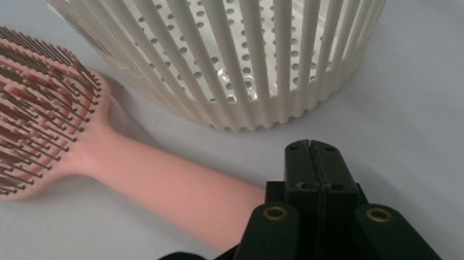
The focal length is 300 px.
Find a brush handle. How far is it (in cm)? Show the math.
Pixel: (197, 197)
Endpoints: (149, 209), (178, 157)
Size in pixels = sqrt((178 - 149)^2 + (209 - 157)^2) = 60 px
Real size ≈ 2.3 cm
Depth = focal length * real size / size in pixels = 300 * 2.3 / 60 = 11.5 cm
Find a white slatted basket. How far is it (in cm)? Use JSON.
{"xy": [254, 44], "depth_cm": 8.5}
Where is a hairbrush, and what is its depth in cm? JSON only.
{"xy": [51, 138], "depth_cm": 13.2}
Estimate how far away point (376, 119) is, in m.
0.144
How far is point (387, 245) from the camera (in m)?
0.059
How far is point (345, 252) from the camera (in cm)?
7.6
